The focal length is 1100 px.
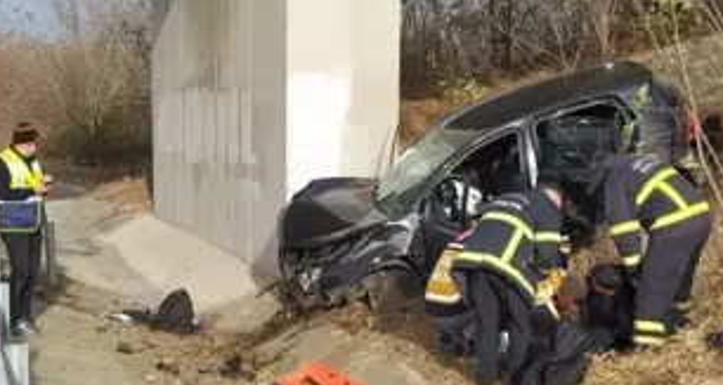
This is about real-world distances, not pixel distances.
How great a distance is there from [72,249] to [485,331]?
1027 cm

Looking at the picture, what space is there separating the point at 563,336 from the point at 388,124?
219 inches

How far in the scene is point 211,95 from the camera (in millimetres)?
14294

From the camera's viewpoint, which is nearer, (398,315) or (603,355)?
(603,355)

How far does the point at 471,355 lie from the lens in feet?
23.5

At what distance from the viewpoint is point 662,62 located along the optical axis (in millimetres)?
10114

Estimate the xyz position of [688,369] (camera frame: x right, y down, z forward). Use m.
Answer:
(1.74, 0.94, 5.79)

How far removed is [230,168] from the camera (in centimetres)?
1331

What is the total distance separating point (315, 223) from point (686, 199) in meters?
3.82

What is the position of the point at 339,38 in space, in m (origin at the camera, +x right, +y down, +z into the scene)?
(-0.23, -1.58, 11.30)

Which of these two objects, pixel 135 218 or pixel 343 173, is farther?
pixel 135 218

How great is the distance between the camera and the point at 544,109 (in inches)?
343

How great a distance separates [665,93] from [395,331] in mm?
2913

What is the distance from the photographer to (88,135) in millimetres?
28048

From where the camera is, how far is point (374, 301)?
854 centimetres

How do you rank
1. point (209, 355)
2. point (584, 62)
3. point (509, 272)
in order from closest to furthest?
point (509, 272) < point (209, 355) < point (584, 62)

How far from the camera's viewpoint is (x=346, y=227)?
9.04 meters

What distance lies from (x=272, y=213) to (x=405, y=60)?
8.53 meters

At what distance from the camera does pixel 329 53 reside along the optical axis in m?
11.3

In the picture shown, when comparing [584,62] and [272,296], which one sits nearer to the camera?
[272,296]

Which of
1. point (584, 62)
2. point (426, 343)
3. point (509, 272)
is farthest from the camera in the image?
point (584, 62)

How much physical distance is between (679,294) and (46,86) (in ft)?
91.3

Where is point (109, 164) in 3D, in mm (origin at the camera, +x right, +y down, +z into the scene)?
(-5990, -680, 26389)
